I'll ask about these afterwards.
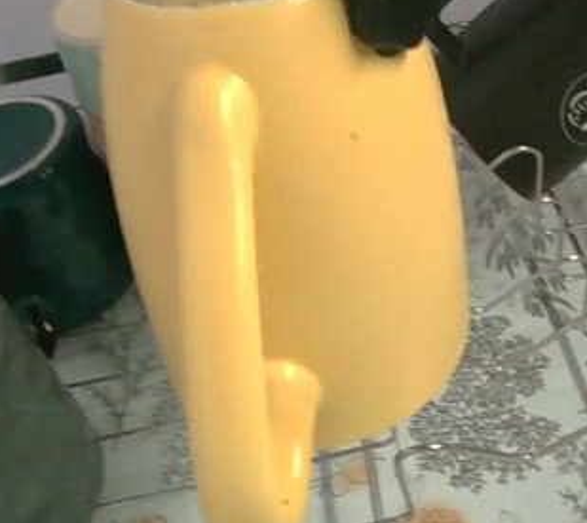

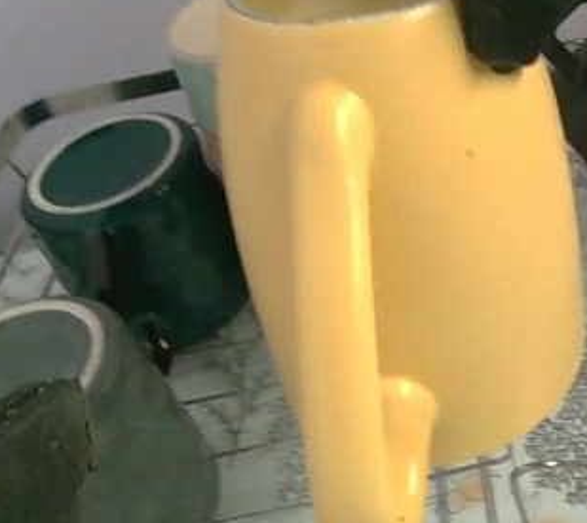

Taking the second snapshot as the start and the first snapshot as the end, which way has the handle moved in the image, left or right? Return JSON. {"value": "left"}
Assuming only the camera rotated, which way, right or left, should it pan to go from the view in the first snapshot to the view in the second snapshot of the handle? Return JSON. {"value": "left"}
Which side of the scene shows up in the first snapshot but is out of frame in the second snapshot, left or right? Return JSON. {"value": "right"}
